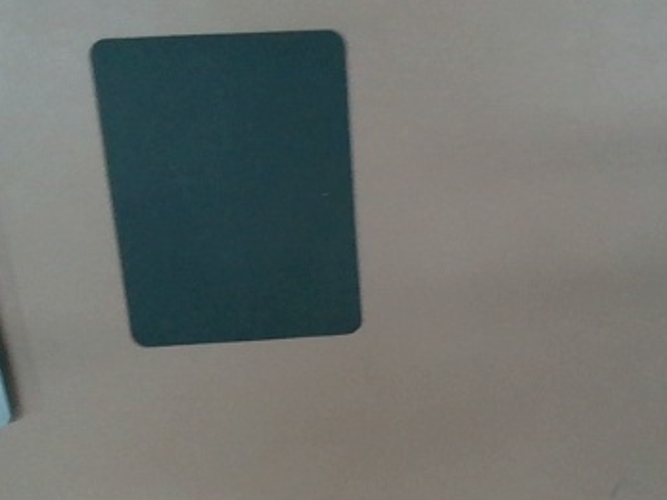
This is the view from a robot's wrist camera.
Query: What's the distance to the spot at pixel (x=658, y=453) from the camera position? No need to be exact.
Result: 56 cm.
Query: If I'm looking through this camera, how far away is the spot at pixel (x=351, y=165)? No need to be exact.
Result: 52 cm.
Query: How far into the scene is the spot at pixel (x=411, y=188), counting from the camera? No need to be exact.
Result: 52 cm.
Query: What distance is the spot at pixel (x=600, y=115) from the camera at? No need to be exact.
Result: 51 cm.
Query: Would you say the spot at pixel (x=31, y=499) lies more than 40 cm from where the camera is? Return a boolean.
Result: True
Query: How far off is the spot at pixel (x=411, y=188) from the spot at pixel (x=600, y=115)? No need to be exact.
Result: 14 cm.
